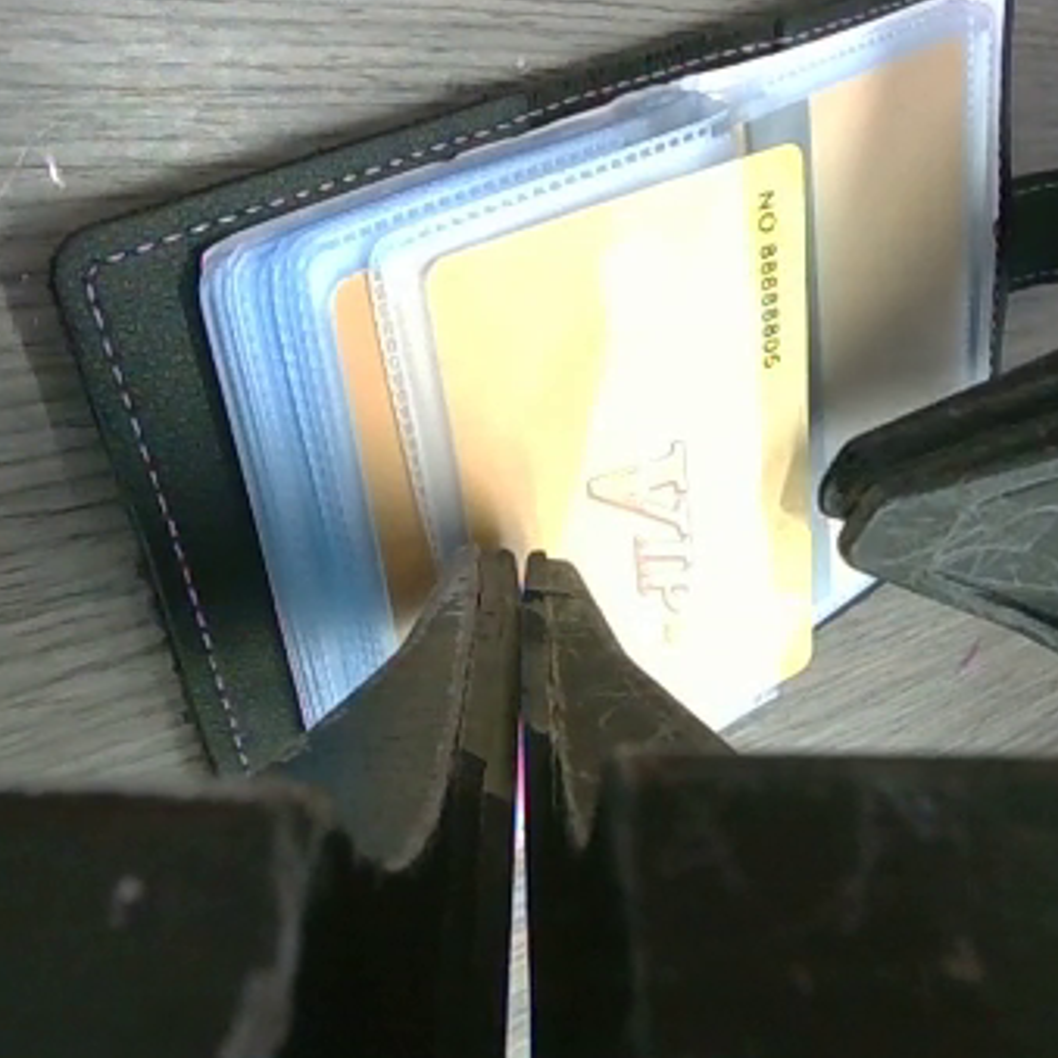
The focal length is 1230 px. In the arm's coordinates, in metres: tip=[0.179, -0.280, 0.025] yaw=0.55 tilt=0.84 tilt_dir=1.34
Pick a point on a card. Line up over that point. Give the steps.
Card: pixel (616, 338)
Going straight down, the gripper lands at: (443, 549)
Error right in the picture: about 0.019 m
Error up in the picture: about 0.027 m
Picture right, in the arm's axes = (cos(yaw), sin(yaw)) = (cos(0.55), sin(0.55)) = (0.853, 0.523)
Picture up, in the arm's axes = (-sin(yaw), cos(yaw)) = (-0.523, 0.853)
Move = error right * picture right + error up * picture up = 0.019 * (0.853, 0.523) + 0.027 * (-0.523, 0.853) = (0.002, 0.033) m
Goal = tip + move = (0.179, -0.280) + (0.002, 0.033) = (0.181, -0.247) m
Length of the move = sqrt(0.002^2 + 0.033^2) = 0.033 m
Lined up before moving (within 0.02 m)? 0.033 >= 0.02, so no
